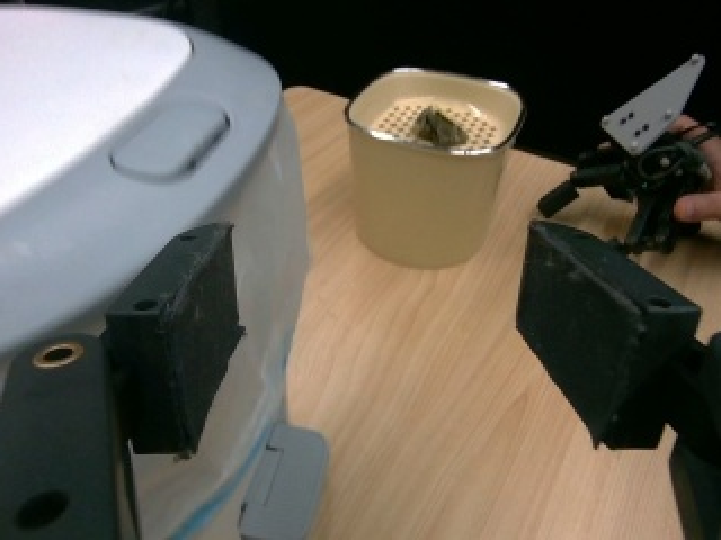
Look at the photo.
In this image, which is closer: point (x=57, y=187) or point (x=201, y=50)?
Point (x=57, y=187), I think.
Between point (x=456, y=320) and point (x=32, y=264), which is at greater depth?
Probably point (x=456, y=320).
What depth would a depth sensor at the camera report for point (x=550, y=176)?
Roughly 58.1 cm.
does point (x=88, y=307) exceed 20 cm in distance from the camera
No
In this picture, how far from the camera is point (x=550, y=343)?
I'd say 9.8 cm.
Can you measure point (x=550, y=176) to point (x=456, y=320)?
Best guess: 26.7 cm.
